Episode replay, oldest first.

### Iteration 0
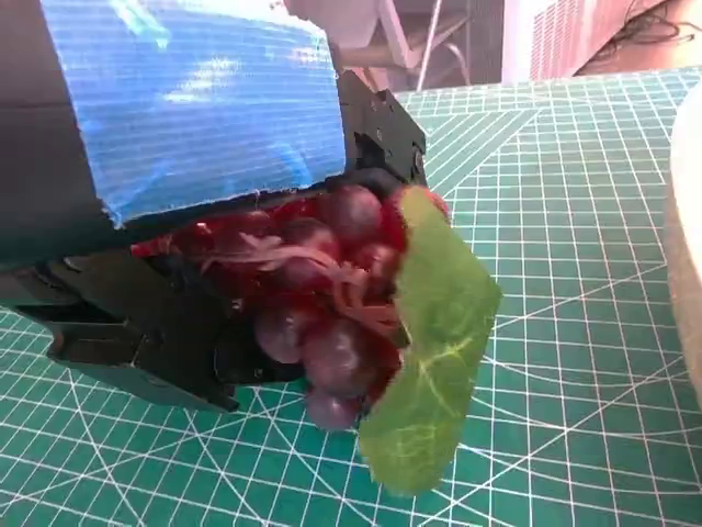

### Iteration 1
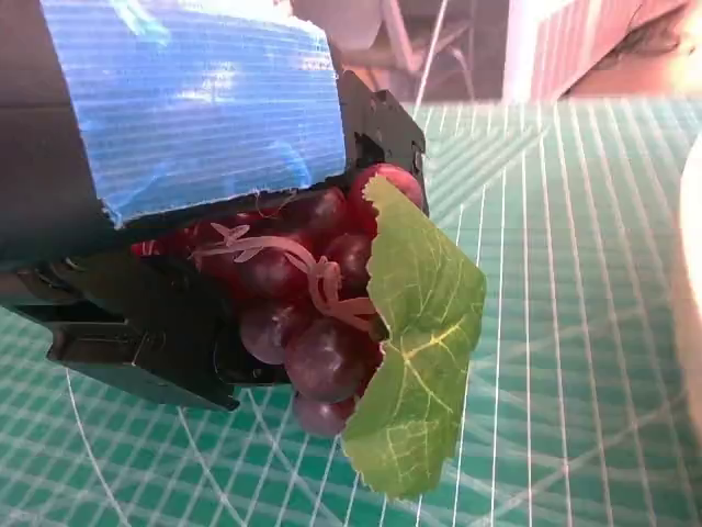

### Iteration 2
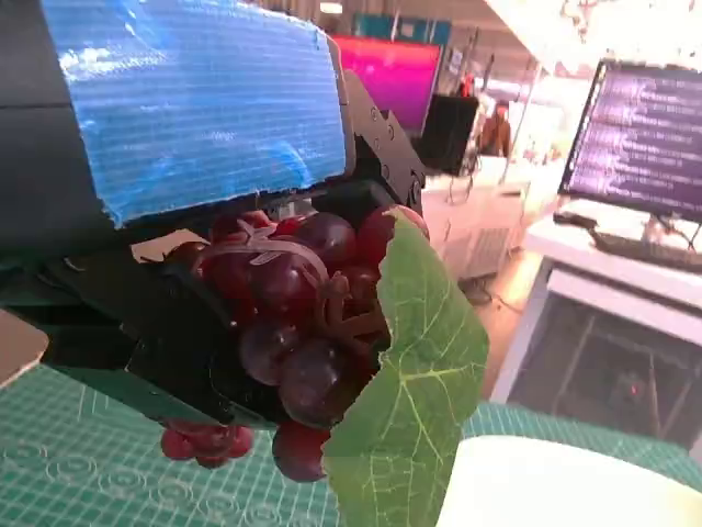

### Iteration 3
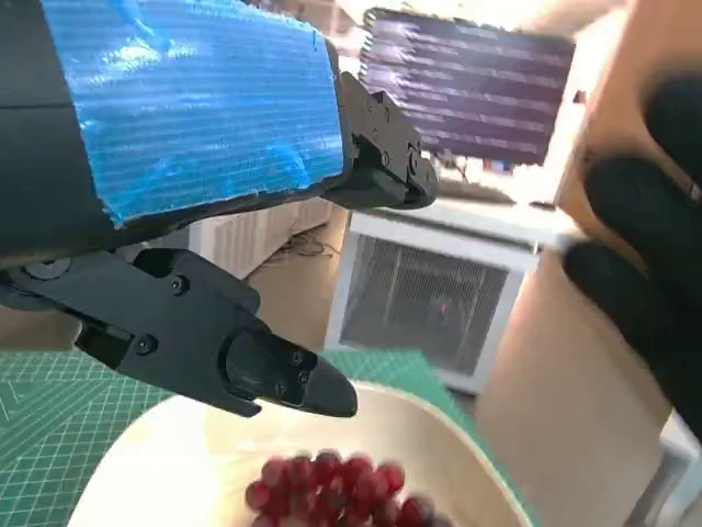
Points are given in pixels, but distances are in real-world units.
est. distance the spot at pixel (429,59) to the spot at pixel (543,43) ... 0.308m.
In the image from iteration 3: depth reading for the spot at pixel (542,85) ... 1.196m.
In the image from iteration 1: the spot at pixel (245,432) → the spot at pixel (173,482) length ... 0.025m.
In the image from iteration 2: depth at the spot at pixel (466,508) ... 0.260m.
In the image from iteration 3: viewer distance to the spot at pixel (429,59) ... 1.183m.
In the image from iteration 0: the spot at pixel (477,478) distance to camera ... 0.109m.
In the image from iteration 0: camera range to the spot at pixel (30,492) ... 0.130m.
